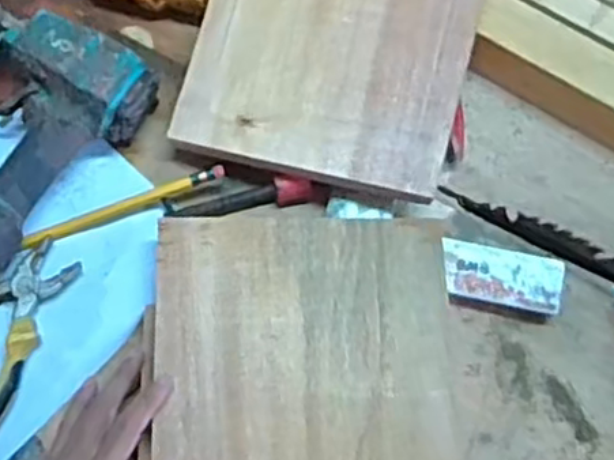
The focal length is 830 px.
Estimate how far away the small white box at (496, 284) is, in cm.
61.1
